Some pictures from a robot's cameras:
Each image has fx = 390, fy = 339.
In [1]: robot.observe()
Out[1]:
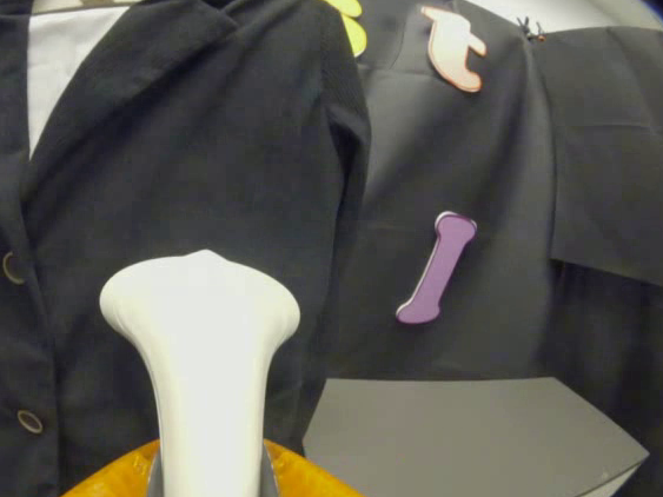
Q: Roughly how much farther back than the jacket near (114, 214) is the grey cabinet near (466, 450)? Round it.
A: Close to 17 cm.
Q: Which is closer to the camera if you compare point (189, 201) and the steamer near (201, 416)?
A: I'd say the steamer near (201, 416).
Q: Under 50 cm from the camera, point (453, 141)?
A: no
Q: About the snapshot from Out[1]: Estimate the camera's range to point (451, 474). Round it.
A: 32 cm from the camera.
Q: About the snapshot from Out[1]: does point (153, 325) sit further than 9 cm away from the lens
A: yes
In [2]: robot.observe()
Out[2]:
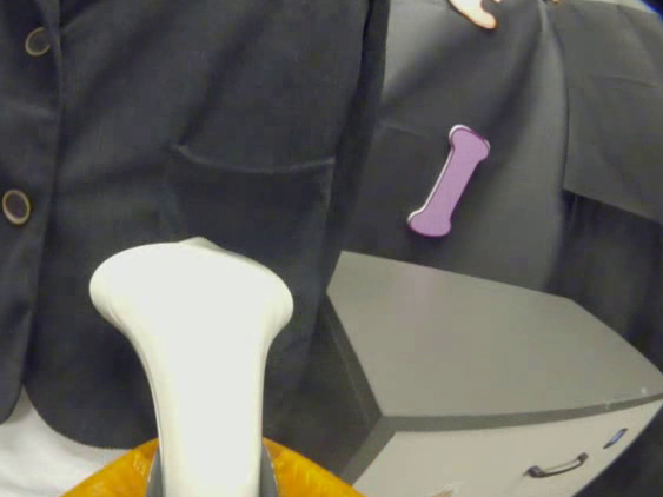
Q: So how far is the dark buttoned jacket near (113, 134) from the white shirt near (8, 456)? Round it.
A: Straight line: 32 cm.
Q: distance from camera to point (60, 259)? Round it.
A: Looks like 19 cm.
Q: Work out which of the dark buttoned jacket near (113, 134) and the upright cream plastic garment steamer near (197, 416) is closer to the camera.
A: The upright cream plastic garment steamer, by the look of it.
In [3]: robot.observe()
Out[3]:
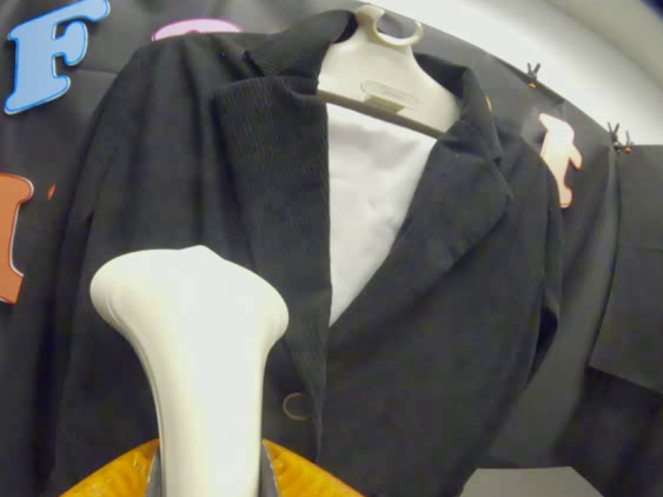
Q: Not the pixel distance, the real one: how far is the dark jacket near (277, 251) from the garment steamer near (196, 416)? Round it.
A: About 13 cm.
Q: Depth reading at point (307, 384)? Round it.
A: Somewhere near 22 cm.
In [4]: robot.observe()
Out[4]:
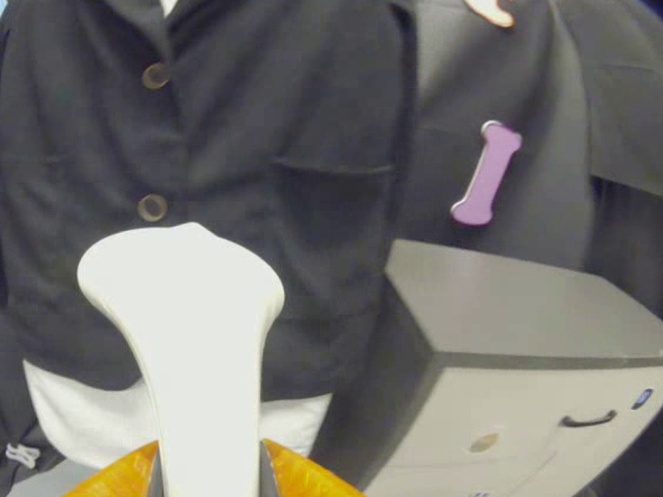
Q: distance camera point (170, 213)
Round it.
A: Estimated at 28 cm.
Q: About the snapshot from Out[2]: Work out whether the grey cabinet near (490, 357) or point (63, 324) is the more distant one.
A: the grey cabinet near (490, 357)
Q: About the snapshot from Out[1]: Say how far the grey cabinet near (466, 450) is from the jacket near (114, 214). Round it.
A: Around 44 cm.
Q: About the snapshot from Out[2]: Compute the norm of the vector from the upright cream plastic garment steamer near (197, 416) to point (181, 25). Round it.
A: It comes to 24 cm.
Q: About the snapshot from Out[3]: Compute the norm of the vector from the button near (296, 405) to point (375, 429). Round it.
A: My estimate is 6 cm.
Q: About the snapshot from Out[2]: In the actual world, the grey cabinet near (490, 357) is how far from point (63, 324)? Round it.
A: Around 33 cm, point to point.
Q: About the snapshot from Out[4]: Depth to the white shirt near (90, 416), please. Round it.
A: The camera is 31 cm from the white shirt near (90, 416).
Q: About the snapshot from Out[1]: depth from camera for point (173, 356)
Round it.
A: It's about 12 cm away.
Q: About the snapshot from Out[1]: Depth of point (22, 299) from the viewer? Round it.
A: Around 18 cm.
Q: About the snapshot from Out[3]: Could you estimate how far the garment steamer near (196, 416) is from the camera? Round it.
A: Roughly 11 cm.
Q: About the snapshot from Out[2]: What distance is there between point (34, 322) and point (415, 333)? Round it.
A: 28 cm or so.
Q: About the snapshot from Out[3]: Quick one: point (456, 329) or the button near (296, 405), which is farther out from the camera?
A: I think point (456, 329).
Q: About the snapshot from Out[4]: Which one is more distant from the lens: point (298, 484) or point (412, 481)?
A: Looks like point (412, 481).
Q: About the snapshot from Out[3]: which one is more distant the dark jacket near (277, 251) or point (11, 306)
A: Point (11, 306) is the farther one.
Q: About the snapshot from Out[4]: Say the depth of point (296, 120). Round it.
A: Maybe 30 cm.
